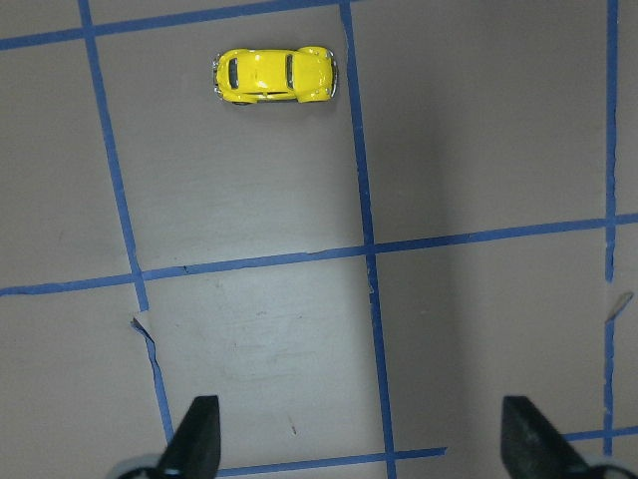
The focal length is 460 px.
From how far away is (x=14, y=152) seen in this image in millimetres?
448

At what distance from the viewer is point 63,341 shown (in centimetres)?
48.7

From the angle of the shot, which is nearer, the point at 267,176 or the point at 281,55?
the point at 281,55

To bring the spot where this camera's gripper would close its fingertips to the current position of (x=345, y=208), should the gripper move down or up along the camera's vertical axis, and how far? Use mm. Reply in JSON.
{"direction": "up", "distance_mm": 89}

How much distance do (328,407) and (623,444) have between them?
0.330 m

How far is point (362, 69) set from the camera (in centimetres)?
43.3

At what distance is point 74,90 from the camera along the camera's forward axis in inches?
17.20

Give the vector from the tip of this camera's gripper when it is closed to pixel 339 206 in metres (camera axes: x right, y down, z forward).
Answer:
(0.004, -0.091, 0.297)

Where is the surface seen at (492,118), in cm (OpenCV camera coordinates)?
(16.2, -11.5, 44.0)

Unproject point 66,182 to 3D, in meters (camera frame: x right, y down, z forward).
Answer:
(-0.254, -0.056, 0.454)

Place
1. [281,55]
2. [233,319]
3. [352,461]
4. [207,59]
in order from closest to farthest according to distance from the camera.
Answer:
[281,55] < [207,59] < [233,319] < [352,461]

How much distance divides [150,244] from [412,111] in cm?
29.1

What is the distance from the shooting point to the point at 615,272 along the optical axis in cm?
46.9

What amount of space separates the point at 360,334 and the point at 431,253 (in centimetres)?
11.2

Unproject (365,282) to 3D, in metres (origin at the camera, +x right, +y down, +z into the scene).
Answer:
(0.043, 0.045, 0.473)

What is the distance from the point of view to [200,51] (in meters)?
0.431

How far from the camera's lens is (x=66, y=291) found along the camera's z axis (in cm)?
47.6

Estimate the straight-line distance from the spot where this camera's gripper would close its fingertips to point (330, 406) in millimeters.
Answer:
361

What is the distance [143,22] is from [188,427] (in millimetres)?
413

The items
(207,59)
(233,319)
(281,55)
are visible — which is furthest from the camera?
(233,319)

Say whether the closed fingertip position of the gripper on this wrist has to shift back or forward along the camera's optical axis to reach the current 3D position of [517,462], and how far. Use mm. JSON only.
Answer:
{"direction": "back", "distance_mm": 27}

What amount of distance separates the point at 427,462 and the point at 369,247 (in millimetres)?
254

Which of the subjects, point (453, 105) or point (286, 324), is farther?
point (286, 324)

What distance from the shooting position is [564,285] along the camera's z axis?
1.549ft

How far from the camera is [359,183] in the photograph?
1.486 feet

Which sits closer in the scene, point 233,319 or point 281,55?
point 281,55

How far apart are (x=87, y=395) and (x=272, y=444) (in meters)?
0.208
